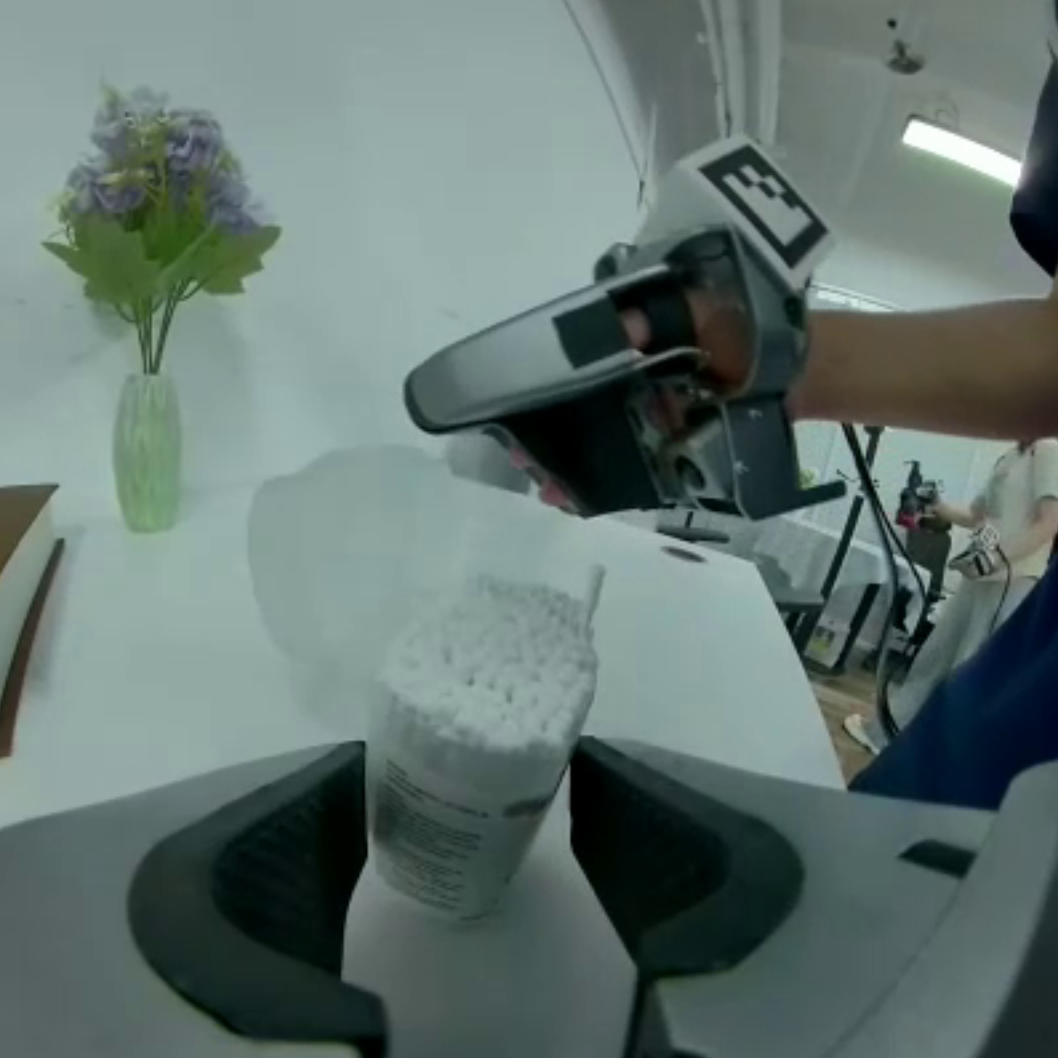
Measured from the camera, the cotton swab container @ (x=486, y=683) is 7cm away.
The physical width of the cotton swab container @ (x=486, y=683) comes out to 4cm.
